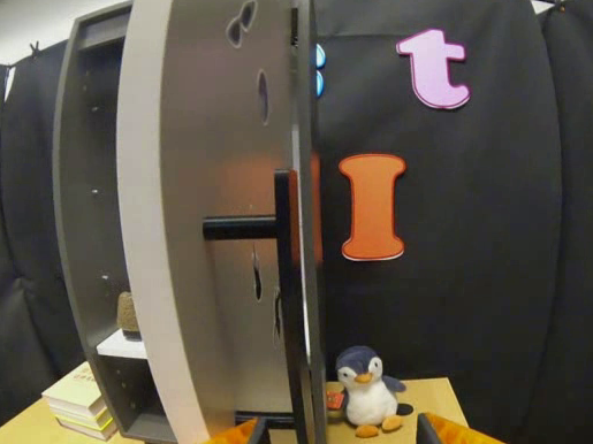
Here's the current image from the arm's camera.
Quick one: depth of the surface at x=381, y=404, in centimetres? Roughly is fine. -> 67 centimetres
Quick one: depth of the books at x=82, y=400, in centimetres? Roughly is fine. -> 62 centimetres
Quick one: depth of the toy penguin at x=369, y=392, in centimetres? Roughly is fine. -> 67 centimetres
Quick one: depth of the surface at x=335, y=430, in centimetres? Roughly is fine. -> 67 centimetres
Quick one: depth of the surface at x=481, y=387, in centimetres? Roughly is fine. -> 85 centimetres
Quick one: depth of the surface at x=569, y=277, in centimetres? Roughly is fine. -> 77 centimetres
